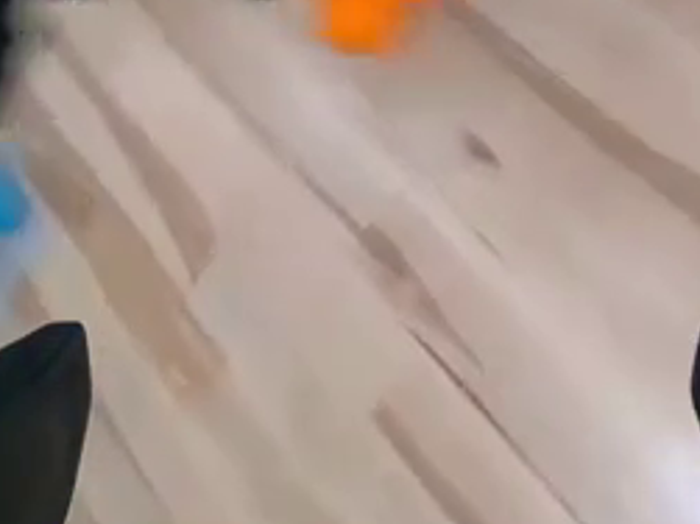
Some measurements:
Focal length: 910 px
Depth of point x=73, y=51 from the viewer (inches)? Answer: It's roughly 23.0 in from the lens.
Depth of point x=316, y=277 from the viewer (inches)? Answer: It's roughly 18.1 in from the lens.
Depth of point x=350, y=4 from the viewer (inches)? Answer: It's roughly 10.0 in from the lens.
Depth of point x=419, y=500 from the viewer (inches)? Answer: It's roughly 16.3 in from the lens.
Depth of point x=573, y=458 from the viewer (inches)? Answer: It's roughly 14.9 in from the lens.
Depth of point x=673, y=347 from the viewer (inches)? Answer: It's roughly 14.2 in from the lens.
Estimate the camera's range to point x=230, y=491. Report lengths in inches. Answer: It's about 18.8 in away.
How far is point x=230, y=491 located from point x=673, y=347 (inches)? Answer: 9.4 in
